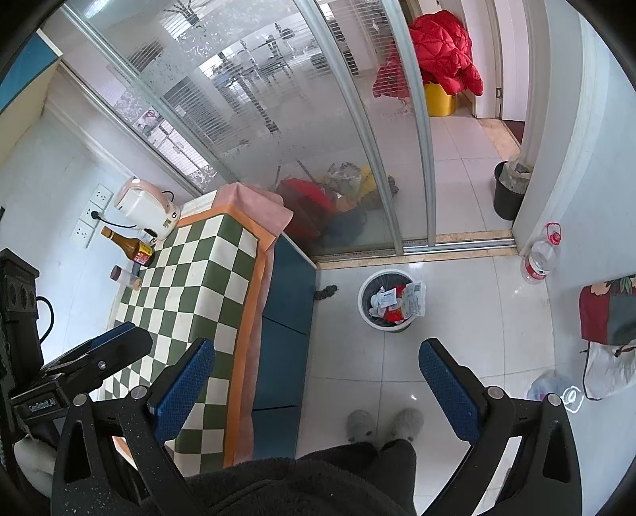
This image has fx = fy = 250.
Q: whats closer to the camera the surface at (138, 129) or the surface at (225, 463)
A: the surface at (225, 463)
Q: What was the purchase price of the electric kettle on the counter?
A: The photo cannot show its price.
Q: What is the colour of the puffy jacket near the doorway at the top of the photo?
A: The puffy jacket is red.
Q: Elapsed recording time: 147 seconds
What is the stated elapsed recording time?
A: 147 seconds.
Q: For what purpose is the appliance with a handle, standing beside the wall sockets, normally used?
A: It is an electric kettle, which is normally used for boiling water.
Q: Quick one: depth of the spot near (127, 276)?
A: 28.0 inches
